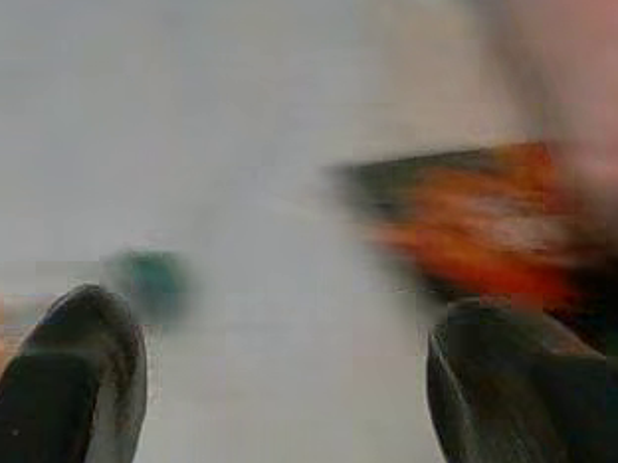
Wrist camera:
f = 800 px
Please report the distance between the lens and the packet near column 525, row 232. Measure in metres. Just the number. 0.390
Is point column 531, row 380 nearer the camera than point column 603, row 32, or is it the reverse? point column 531, row 380
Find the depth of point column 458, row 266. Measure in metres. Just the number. 0.370
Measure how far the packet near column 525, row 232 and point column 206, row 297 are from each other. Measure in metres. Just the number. 0.155
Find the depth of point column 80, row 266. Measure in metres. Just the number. 0.358
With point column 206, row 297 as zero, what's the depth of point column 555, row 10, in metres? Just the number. 0.056
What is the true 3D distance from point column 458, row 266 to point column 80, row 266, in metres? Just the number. 0.172
